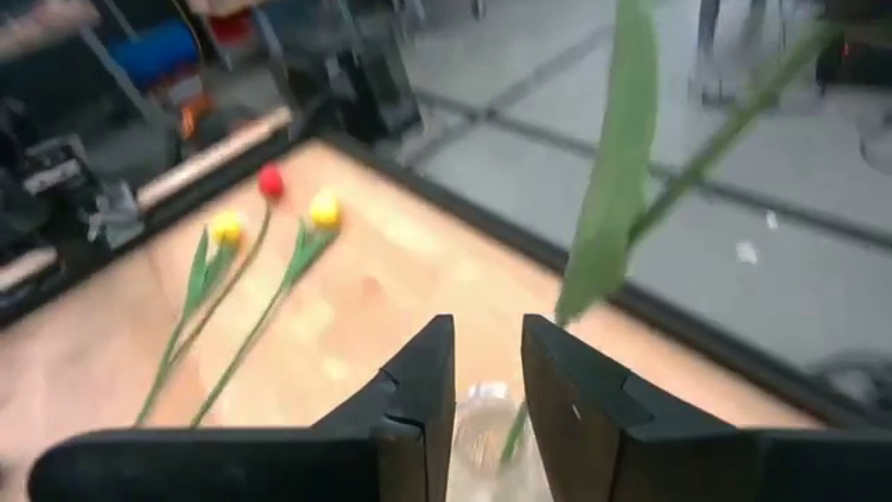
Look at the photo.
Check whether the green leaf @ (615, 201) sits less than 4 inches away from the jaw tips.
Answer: Yes
